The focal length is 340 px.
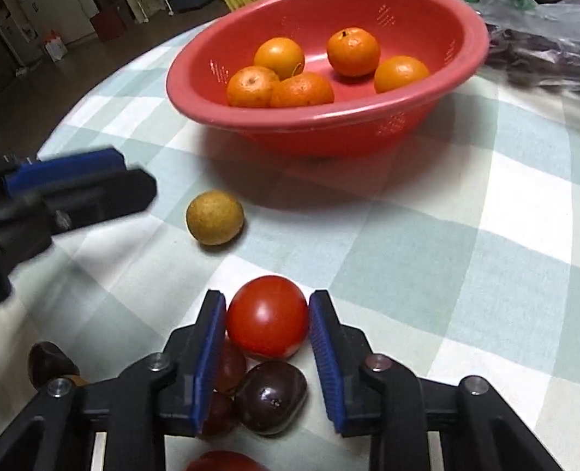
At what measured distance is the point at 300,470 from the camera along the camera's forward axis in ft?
0.34

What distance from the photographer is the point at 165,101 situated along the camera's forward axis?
0.28 m

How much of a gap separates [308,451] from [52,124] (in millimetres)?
2296

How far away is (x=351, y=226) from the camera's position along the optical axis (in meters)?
0.16

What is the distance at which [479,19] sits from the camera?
13.8 centimetres

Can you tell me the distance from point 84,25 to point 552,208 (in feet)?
13.19

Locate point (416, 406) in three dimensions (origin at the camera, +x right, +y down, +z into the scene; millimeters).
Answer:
(30, 40, 66)

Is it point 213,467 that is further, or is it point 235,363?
point 235,363

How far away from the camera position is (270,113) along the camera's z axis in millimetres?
127

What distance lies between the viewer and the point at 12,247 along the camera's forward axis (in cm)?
7.0

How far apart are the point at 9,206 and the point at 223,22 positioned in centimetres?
21.4

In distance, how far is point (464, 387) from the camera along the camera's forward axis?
2.77 inches

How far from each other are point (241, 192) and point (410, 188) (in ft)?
0.30

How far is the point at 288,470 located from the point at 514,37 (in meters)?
0.28

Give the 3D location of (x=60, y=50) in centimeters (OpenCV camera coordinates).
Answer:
(-259.2, -208.7, 271.7)

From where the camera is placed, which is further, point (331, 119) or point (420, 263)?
point (420, 263)

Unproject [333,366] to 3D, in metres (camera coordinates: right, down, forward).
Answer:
(0.012, 0.035, 0.084)

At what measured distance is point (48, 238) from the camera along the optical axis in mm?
90

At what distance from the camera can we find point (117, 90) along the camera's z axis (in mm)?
334

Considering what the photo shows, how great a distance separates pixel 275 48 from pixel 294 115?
4.93 inches

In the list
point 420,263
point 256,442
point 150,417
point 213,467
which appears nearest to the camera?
point 150,417

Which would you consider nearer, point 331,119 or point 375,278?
point 331,119

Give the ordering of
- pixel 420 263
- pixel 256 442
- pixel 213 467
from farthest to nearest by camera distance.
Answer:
pixel 420 263
pixel 256 442
pixel 213 467
